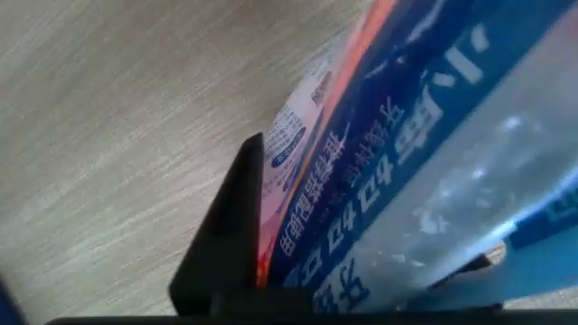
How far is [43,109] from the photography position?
250 millimetres

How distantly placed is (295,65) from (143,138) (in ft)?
0.429

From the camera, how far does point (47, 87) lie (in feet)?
0.812

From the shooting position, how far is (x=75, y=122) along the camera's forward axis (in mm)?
243

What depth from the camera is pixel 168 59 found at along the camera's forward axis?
0.722ft

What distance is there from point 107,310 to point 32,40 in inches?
9.34

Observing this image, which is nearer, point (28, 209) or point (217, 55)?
point (217, 55)

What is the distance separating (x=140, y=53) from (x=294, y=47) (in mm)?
122

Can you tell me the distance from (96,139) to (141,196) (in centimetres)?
6.2

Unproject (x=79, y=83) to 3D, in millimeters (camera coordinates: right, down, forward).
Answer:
(-172, -63, 240)

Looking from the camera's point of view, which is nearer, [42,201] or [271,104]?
[271,104]

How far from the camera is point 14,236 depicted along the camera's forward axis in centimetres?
26.7

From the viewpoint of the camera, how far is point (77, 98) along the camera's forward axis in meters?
0.241

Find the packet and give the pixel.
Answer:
[406,153]

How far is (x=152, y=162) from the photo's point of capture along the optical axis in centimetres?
22.8

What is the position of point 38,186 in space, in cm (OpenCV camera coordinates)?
(-22.0, 2.3, 25.7)

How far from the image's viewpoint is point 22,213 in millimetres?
263
